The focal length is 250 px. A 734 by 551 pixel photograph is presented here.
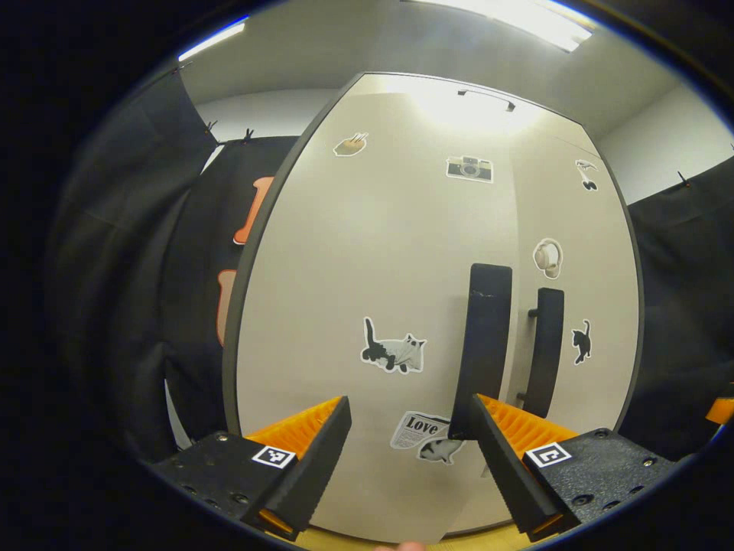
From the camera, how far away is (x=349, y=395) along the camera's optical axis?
0.19m

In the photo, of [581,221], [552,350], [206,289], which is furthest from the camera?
[206,289]

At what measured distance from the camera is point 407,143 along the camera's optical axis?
26.2 cm

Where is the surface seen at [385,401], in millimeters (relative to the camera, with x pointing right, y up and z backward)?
(12, -123, -185)

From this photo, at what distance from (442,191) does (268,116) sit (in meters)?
1.19

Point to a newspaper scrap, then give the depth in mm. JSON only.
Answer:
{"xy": [421, 432], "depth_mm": 173}

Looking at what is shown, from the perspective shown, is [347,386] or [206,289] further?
[206,289]

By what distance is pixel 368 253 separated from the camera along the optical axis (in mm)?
222

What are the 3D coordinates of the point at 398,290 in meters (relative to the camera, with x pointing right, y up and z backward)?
(0.027, -0.015, -0.211)

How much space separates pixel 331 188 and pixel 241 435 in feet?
1.04

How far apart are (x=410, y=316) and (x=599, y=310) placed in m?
0.24

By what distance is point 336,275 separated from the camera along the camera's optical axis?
0.22m

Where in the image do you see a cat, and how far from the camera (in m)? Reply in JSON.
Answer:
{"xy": [392, 354], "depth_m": 0.196}

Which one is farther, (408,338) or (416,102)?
(416,102)

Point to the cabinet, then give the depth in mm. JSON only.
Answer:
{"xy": [411, 229], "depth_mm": 227}

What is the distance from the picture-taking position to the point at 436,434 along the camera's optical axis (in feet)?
0.56

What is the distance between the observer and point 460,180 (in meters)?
0.24

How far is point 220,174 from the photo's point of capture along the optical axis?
0.76 meters

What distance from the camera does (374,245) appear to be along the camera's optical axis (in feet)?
0.74

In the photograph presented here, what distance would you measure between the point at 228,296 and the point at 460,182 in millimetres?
743
